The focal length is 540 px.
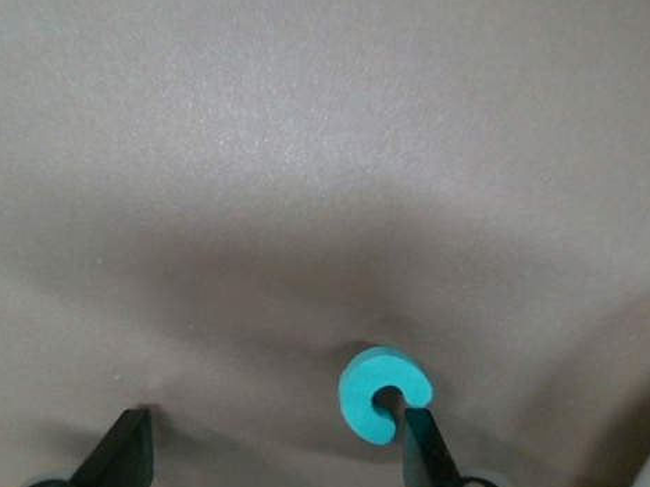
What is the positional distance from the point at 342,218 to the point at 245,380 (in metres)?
0.05

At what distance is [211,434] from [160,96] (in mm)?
97

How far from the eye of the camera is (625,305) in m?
0.16

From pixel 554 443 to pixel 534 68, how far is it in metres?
0.11

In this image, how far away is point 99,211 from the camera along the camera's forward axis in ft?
0.48

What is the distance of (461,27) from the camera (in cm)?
14.7

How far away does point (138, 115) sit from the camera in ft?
0.48

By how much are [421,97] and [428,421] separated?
0.289ft

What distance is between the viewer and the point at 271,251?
0.495 ft

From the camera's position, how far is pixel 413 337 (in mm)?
155

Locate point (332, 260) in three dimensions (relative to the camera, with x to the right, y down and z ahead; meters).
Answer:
(0.002, 0.005, 0.152)

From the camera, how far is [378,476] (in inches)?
6.27

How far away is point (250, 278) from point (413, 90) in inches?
2.72

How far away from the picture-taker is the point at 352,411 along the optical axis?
0.485 feet

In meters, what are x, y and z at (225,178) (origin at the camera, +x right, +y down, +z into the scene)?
(-0.028, -0.018, 0.148)

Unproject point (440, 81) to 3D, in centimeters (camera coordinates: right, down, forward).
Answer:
(3.2, -4.5, 14.8)

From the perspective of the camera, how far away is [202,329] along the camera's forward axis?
6.00 inches

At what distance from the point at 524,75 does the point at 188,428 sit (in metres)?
0.14
